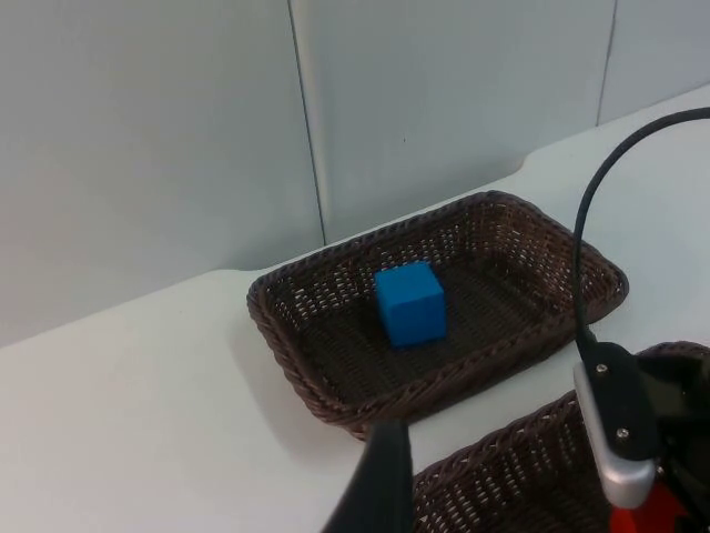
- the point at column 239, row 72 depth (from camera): 621mm.
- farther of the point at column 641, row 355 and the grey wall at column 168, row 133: The grey wall at column 168, row 133.
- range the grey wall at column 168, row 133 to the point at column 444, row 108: 305mm.
